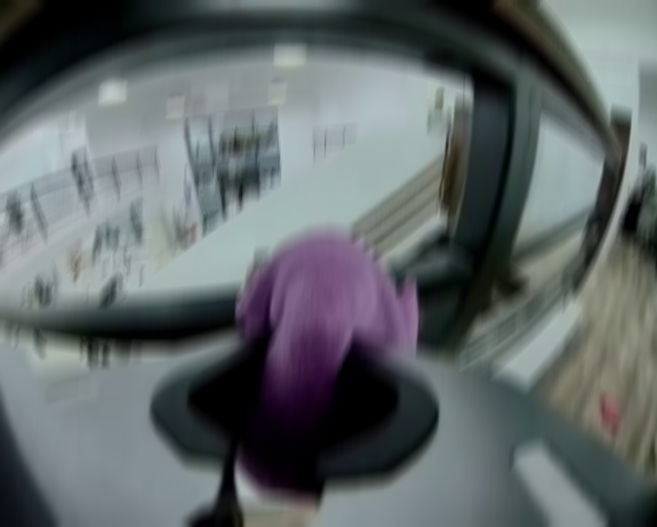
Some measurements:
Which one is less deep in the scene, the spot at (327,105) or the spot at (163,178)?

the spot at (327,105)

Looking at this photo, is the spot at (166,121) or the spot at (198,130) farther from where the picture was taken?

the spot at (198,130)

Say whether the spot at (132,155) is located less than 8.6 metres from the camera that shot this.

yep

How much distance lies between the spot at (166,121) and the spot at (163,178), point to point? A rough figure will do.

~2.0 metres

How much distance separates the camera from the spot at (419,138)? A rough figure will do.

~1.5 metres

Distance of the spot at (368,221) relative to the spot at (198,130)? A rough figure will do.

~7.3 metres

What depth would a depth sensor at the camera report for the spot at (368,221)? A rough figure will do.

~1.8 metres

